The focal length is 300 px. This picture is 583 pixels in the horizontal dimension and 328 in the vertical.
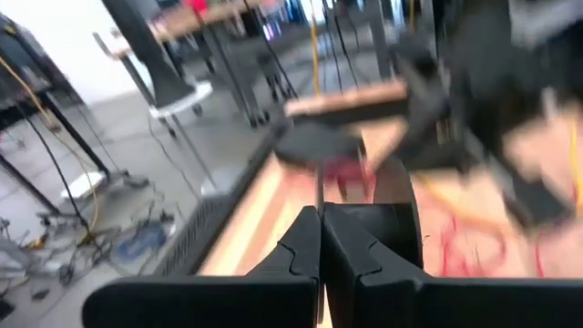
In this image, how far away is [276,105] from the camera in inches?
111.56

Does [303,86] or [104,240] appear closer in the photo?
[104,240]

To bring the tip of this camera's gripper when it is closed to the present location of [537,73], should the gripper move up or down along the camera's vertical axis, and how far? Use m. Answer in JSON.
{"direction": "up", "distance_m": 0.069}

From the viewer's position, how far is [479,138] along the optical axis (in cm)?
20.4

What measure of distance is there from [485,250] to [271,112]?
254.4 cm

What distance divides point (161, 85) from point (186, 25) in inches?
32.83

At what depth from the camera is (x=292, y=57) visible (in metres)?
2.423

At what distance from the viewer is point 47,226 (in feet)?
7.823

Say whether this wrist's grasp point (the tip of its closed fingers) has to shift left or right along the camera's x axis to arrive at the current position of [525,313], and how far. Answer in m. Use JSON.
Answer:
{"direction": "right", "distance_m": 0.018}

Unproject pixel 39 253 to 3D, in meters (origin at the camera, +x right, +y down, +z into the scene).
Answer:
(-1.851, 0.632, 2.125)

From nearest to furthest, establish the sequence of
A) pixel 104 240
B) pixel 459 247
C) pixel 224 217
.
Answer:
pixel 459 247 → pixel 224 217 → pixel 104 240

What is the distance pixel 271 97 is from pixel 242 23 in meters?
0.760

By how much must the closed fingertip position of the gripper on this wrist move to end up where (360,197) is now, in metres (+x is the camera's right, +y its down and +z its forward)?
(0.081, 0.022, 0.295)

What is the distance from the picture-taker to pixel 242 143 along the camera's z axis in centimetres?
245.2

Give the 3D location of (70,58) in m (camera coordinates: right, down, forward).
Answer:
(-3.531, -1.710, 4.614)

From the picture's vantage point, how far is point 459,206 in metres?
0.338

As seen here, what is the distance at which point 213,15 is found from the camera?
2.130 meters

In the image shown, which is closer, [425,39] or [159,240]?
[425,39]

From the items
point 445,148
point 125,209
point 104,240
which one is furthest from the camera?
point 125,209

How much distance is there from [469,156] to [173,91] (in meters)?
1.735

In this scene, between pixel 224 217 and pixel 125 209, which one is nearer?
pixel 224 217

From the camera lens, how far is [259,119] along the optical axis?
8.639ft

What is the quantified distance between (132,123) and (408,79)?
4633 mm

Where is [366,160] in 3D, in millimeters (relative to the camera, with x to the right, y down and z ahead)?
(116, -10, 469)

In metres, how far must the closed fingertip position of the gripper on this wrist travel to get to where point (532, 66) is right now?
0.147

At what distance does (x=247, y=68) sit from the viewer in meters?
2.459

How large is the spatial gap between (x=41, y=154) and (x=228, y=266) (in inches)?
152.00
